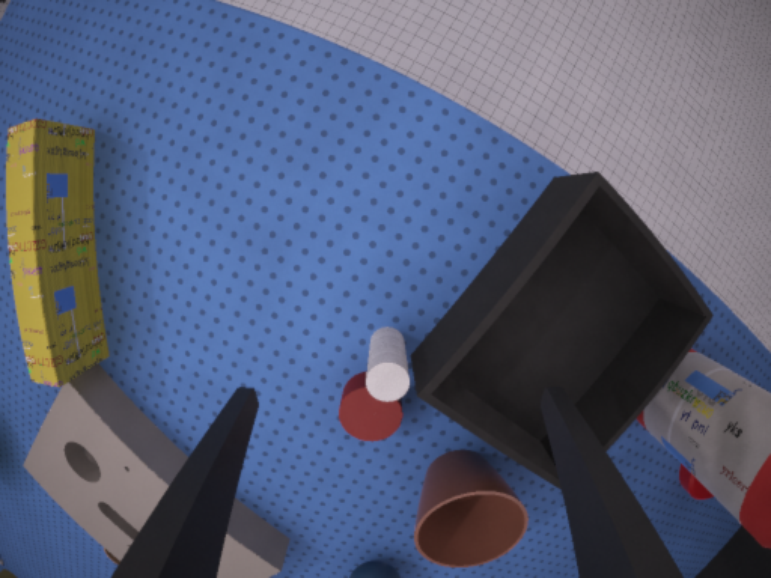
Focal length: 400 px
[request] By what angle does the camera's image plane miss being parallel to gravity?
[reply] 78°
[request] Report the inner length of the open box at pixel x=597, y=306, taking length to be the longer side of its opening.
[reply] 5 inches
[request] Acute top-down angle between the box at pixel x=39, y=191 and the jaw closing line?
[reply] 88°
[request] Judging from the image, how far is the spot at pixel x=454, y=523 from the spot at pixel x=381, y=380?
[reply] 5 inches
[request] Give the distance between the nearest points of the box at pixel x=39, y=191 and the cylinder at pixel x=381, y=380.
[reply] 7 inches
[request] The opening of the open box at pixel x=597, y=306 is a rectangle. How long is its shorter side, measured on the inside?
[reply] 4 inches
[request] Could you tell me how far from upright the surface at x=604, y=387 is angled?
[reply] 0°
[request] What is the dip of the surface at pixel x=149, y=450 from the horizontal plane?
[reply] 90°
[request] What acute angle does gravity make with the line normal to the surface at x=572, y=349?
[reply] 0°
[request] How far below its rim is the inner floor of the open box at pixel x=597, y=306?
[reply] 2 inches
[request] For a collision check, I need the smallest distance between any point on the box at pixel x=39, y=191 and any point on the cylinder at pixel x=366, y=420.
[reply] 7 inches
